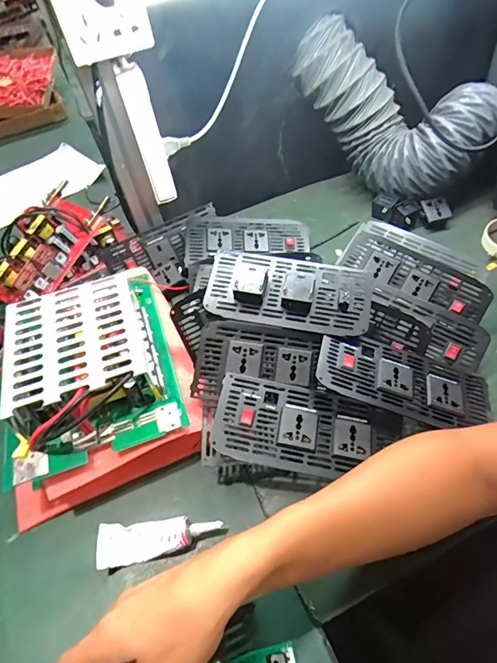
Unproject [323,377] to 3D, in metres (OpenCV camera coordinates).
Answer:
(0.077, 0.047, 0.420)

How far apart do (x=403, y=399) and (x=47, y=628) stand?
39.0 cm

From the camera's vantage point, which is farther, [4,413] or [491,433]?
[4,413]

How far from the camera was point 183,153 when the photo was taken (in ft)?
2.214

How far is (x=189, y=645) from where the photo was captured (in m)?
0.250

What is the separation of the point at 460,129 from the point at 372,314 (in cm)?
31.7

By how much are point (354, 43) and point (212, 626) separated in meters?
0.713

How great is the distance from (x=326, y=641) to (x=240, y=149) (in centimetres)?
67.0

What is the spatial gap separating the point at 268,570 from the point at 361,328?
0.901 feet

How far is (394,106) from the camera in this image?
638mm

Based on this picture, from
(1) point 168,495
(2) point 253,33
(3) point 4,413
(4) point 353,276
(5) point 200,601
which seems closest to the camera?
(5) point 200,601

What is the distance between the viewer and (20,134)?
41.59 inches

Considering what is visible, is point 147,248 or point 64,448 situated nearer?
point 64,448

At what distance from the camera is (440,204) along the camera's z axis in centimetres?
64.2

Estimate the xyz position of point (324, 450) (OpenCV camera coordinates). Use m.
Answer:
(0.075, 0.117, 0.406)

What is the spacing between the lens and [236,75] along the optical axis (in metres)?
0.608

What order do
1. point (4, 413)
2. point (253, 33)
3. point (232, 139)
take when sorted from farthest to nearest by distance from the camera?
point (232, 139), point (253, 33), point (4, 413)

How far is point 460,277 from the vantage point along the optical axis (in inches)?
20.66

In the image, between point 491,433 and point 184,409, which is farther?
point 184,409

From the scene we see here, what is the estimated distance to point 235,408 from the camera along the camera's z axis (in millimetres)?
424

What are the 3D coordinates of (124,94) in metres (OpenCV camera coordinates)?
(-0.149, -0.287, 0.516)

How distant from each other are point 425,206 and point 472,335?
25.5 cm

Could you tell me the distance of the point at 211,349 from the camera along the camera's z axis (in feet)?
1.509
